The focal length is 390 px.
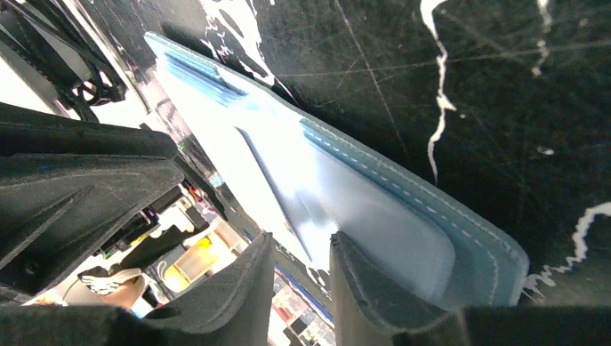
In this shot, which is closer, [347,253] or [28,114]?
[347,253]

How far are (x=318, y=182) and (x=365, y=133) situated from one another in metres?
0.031

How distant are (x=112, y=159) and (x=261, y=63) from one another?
8.5cm

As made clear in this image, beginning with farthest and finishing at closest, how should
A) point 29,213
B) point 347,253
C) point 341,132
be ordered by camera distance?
1. point 29,213
2. point 347,253
3. point 341,132

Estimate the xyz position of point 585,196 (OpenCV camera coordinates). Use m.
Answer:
(0.039, 0.003, 0.052)

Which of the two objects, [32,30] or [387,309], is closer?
[387,309]

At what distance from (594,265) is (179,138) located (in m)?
0.347

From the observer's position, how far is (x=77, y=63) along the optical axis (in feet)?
1.156

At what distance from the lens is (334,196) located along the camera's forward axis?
0.111 meters

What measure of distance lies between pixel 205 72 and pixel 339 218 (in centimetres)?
6.5

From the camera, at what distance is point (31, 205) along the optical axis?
0.146 meters

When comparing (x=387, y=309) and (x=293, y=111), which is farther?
(x=293, y=111)

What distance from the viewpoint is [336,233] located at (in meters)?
0.132

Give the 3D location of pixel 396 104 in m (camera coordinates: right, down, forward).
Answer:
(0.017, -0.013, 0.072)

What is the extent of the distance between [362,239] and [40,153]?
0.133 m

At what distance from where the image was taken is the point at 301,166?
4.56 inches

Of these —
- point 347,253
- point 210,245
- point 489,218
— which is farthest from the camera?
point 210,245

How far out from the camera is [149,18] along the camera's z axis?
0.161m

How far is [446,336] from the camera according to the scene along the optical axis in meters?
0.035

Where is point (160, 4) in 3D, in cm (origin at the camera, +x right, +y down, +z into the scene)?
(-5.1, -6.0, 13.8)

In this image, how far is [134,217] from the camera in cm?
48.8

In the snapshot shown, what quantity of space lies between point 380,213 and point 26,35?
36.2cm

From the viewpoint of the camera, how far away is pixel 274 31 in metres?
0.089
